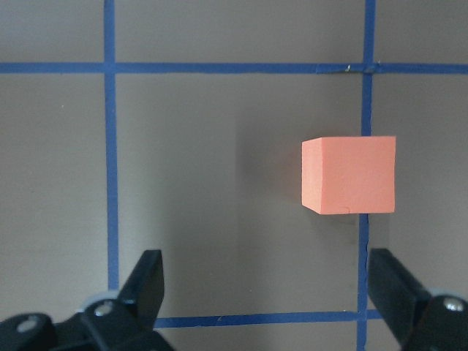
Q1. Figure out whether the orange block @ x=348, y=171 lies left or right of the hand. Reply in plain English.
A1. It's right for the orange block @ x=348, y=171.

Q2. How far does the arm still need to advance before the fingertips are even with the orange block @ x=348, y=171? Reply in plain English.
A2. Approximately 11.7 cm.

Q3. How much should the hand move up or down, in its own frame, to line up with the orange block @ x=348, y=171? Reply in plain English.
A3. Go 1.8 cm up.

